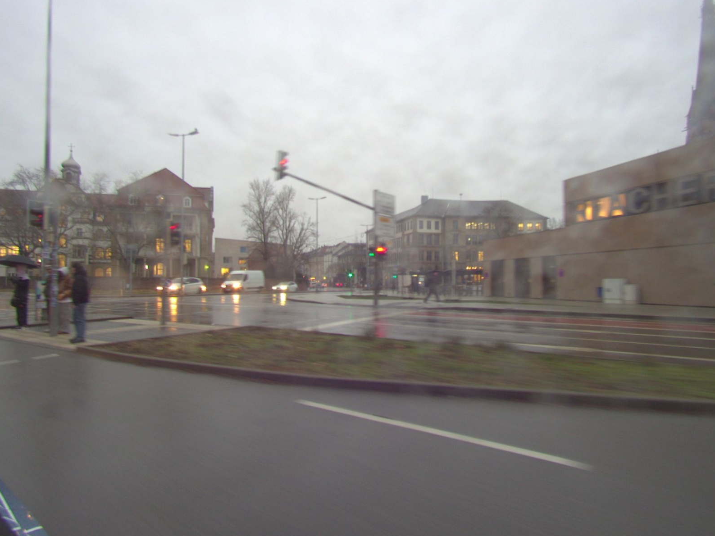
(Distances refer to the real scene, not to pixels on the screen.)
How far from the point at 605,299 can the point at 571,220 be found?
544 centimetres

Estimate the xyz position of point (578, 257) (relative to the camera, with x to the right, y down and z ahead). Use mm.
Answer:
(13505, -591, 27695)

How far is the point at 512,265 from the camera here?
33696 millimetres

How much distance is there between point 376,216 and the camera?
79.7 feet

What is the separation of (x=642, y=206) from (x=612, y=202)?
1869 mm

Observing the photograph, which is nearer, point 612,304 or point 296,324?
point 296,324

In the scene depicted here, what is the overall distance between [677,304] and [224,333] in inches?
851

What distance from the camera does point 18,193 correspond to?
68548 millimetres

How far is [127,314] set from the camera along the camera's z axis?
19.1 m

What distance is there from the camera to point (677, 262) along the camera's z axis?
21.8m

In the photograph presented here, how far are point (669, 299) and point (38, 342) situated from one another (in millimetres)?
25599

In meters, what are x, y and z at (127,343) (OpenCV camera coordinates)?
(-4.88, 1.57, 9.47)

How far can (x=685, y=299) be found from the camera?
21.4 meters

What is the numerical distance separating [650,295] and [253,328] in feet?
68.6

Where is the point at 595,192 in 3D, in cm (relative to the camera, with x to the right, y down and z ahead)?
(1393, -431, 2649)

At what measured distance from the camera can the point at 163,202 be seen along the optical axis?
242ft

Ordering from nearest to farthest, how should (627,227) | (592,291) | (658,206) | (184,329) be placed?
1. (184,329)
2. (658,206)
3. (627,227)
4. (592,291)

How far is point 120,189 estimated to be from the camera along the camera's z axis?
237 ft

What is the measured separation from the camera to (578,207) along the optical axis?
2804cm

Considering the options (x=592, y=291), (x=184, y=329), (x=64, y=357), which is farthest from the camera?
(x=592, y=291)

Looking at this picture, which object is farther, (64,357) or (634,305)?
(634,305)

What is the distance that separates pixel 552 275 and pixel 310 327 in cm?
2132
